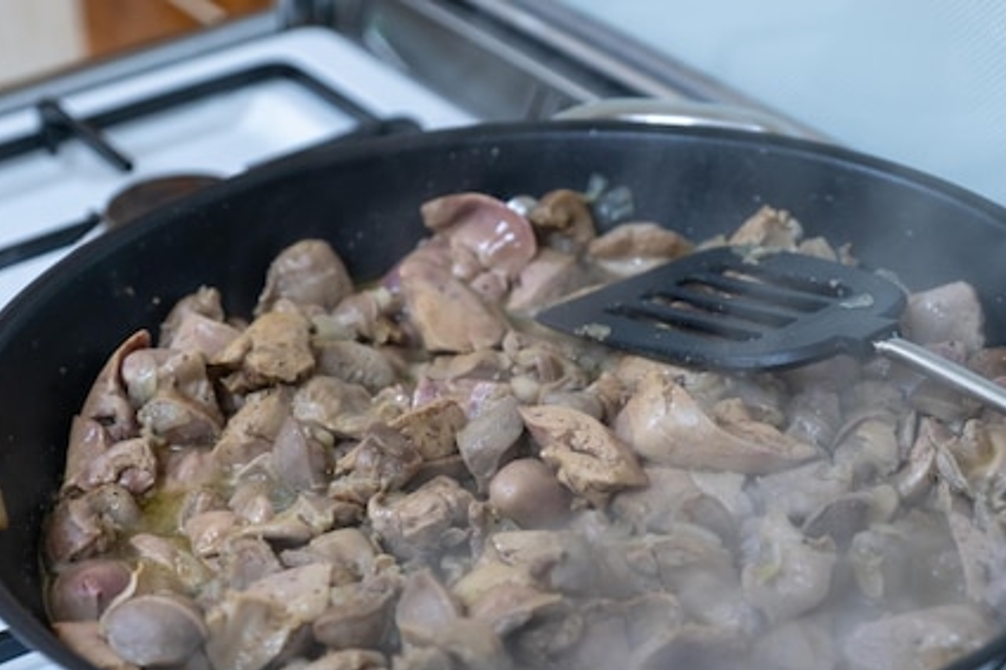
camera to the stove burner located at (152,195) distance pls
Depth: 86.1 cm.

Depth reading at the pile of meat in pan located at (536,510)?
Maybe 69.6 cm.

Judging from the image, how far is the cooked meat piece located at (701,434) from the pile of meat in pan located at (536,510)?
4.6 cm

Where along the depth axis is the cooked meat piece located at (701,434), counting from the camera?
About 70.0 cm from the camera.

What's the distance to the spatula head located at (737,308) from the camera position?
Roughly 73.9 cm.

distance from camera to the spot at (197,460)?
It's about 74.1 cm away.

